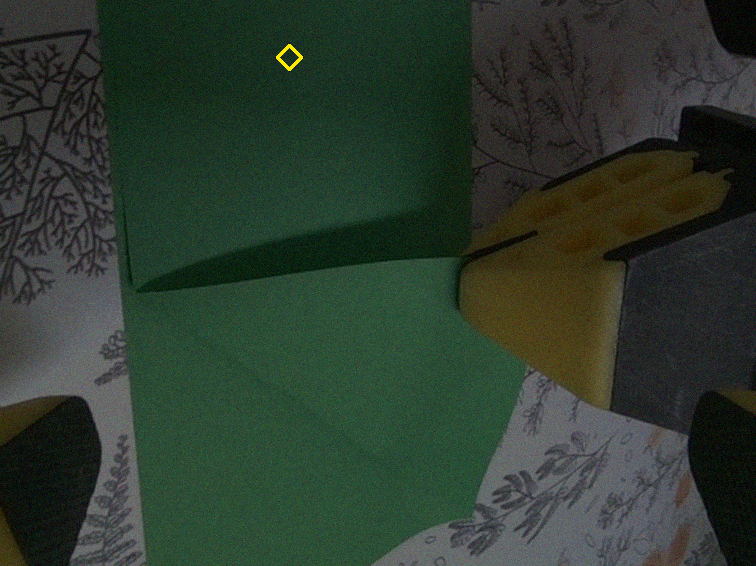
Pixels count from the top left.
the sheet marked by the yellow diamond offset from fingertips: Left by 22 millimeters / up by 41 millimeters / forward by 64 millimeters
